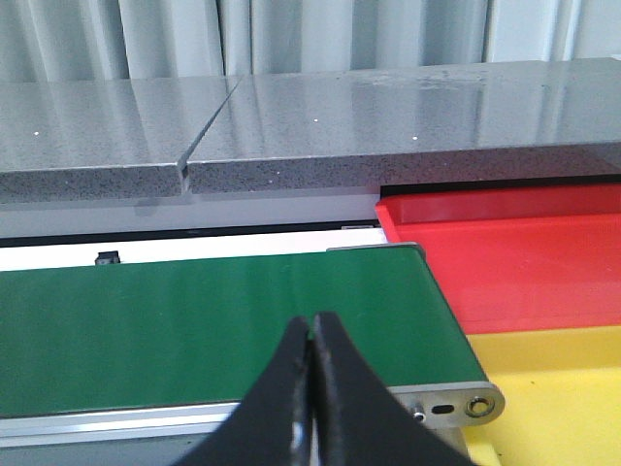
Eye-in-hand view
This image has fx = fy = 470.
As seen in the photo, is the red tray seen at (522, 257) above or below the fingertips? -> above
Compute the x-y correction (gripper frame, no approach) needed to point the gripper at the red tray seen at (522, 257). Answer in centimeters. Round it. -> 21 to the right, 13 down
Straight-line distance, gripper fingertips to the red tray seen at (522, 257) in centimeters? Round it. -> 42
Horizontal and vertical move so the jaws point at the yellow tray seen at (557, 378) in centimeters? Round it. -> 17 to the right, 14 down
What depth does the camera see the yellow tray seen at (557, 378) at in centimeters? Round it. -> 33
